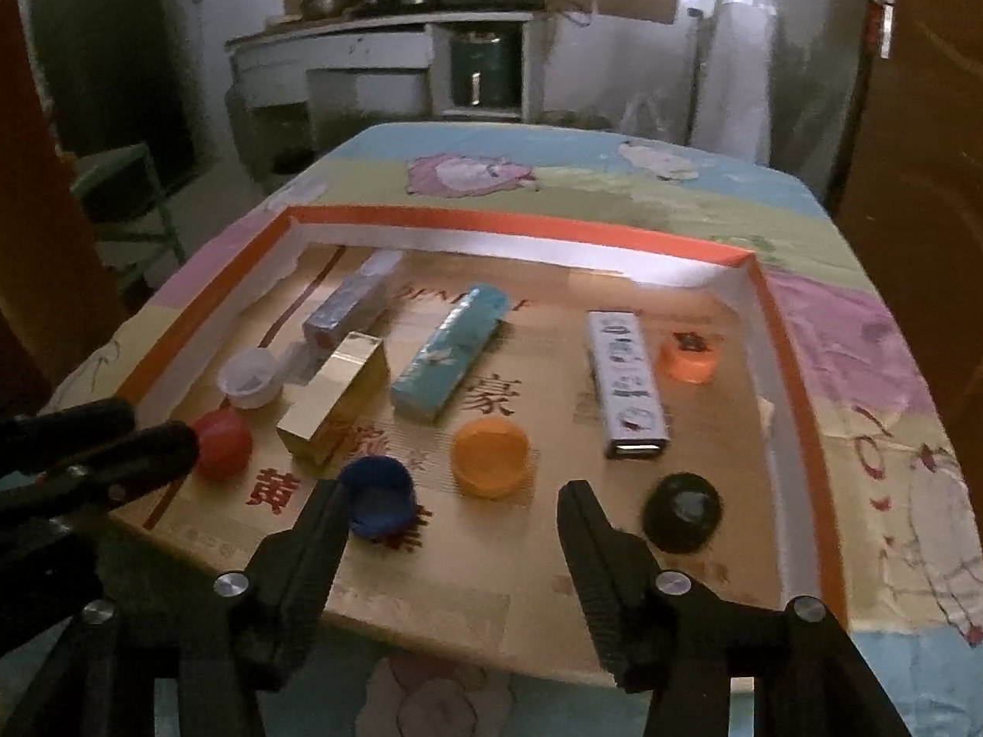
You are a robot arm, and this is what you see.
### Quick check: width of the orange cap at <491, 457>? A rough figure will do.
3 centimetres

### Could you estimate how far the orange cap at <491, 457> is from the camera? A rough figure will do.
18 centimetres

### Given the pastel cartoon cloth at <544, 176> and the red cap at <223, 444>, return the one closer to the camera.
The red cap

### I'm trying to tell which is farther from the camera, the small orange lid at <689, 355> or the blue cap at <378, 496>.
The small orange lid

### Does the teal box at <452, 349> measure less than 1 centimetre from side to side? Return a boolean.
False

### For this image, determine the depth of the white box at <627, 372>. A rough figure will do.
20 centimetres

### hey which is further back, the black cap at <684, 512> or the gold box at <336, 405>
The gold box

